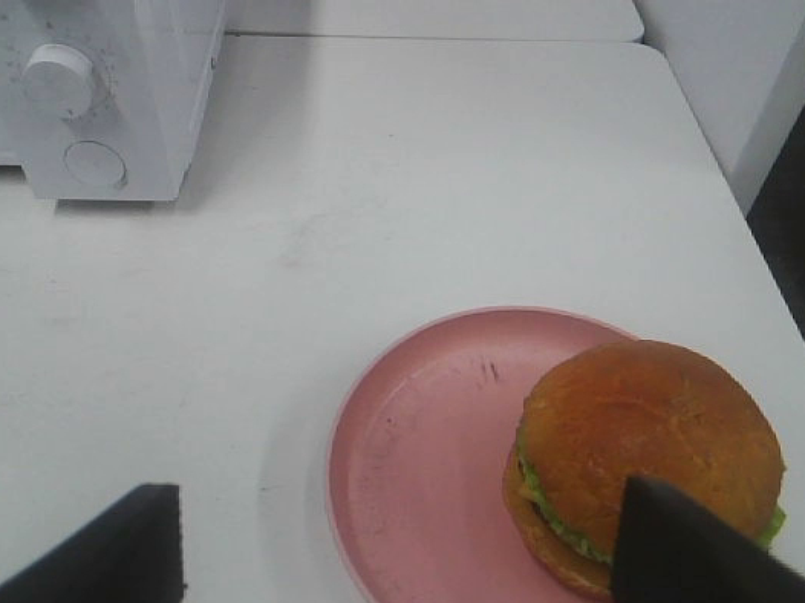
**Give the horizontal offset in the image from the fingertips to the burger at (646,446).**
Right: 101 millimetres

**quick check: the pink plate at (415,505) left or right of the tool tip**
Right

**Teleop check — nudging the hand 100 millimetres forward, would it still be short of the burger at (646,446)? True or false?**
True

